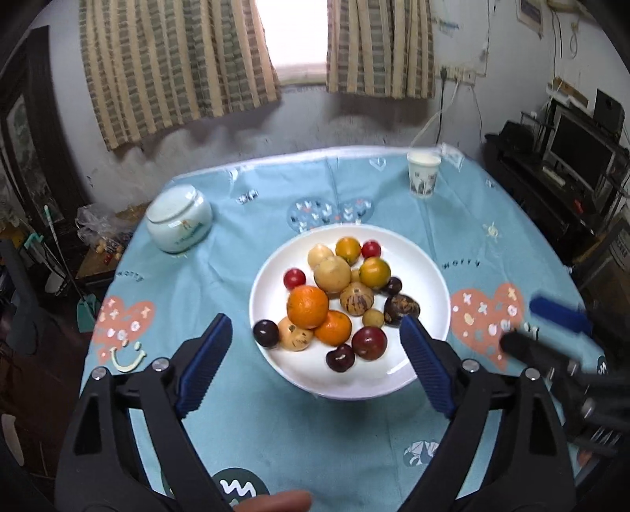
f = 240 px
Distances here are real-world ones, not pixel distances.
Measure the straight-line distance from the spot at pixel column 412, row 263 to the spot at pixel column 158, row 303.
Somewhere around 40.0 cm.
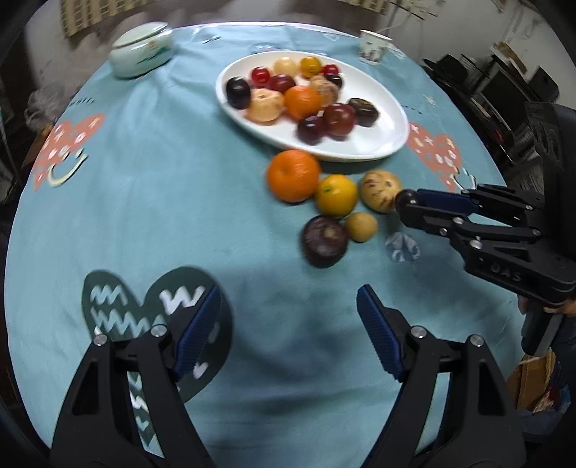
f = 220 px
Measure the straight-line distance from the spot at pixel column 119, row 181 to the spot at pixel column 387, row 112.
Somewhere around 35.4 cm.
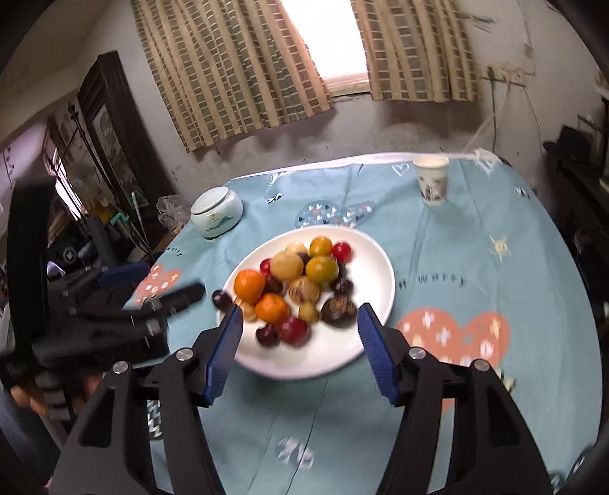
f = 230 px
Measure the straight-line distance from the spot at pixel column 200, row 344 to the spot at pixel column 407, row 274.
Somewhere around 29.4 cm.
